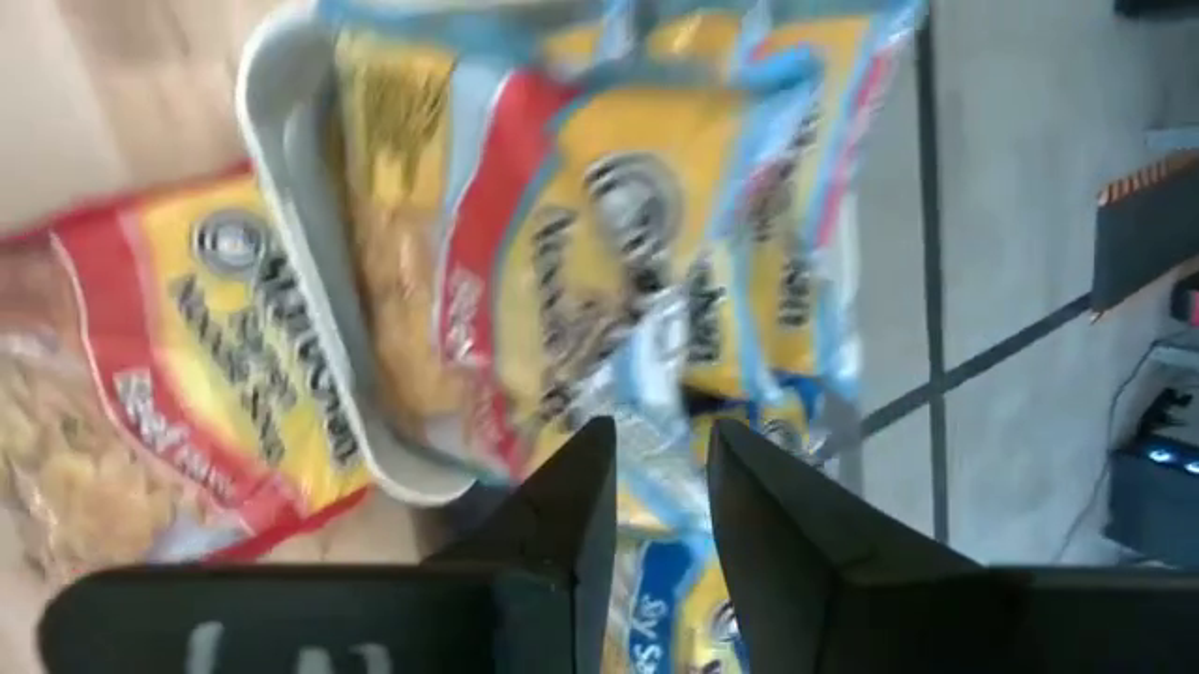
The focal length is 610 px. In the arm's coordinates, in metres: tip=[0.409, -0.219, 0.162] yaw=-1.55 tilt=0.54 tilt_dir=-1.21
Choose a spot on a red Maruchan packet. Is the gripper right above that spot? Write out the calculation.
Red Maruchan packet: at (180, 442)
Going straight down, the gripper lands at: (584, 397)
Error right in the picture: about -0.091 m
Error up in the picture: about -0.029 m
Picture right, in the arm's axes = (cos(yaw), sin(yaw)) = (cos(-1.55), sin(-1.55)) = (0.021, -1.000)
Picture up, in the arm's axes = (-sin(yaw), cos(yaw)) = (1.000, 0.021)
Move = error right * picture right + error up * picture up = -0.091 * (0.021, -1.000) + (-0.029) * (1.000, 0.021) = (-0.031, 0.090) m
Goal = tip + move = (0.409, -0.219) + (-0.031, 0.090) = (0.378, -0.129) m
Length of the move = sqrt((-0.031)^2 + 0.090^2) = 0.095 m
Lined up (within 0.02 m)? 0.095 >= 0.02, so no
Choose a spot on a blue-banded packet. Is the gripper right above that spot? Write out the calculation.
Blue-banded packet: at (671, 635)
Going straight down, the gripper lands at: (584, 397)
Error right in the picture: about 0.044 m
Error up in the picture: about -0.095 m
Picture right, in the arm's axes = (cos(yaw), sin(yaw)) = (cos(-1.55), sin(-1.55)) = (0.021, -1.000)
Picture up, in the arm's axes = (-sin(yaw), cos(yaw)) = (1.000, 0.021)
Move = error right * picture right + error up * picture up = 0.044 * (0.021, -1.000) + (-0.095) * (1.000, 0.021) = (-0.094, -0.046) m
Goal = tip + move = (0.409, -0.219) + (-0.094, -0.046) = (0.315, -0.265) m
Length of the move = sqrt((-0.094)^2 + (-0.046)^2) = 0.105 m
Lined up (within 0.02 m)? 0.105 >= 0.02, so no
